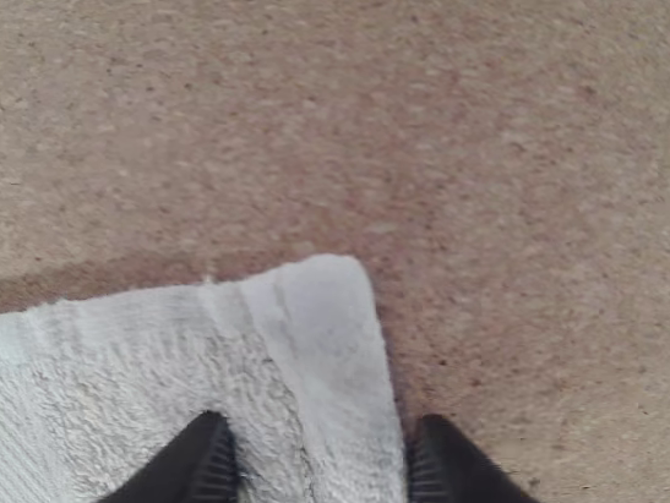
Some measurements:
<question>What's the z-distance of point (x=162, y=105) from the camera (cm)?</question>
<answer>Approximately 9.9 cm</answer>
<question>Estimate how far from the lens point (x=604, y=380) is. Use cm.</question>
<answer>Approximately 10.2 cm</answer>
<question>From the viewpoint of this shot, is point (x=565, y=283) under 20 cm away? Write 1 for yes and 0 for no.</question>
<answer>1</answer>
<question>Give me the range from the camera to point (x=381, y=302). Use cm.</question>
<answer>Approximately 10.1 cm</answer>
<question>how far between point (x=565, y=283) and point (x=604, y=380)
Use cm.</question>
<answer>Approximately 1.8 cm</answer>
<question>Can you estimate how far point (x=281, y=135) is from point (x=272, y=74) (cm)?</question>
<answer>Approximately 1.0 cm</answer>
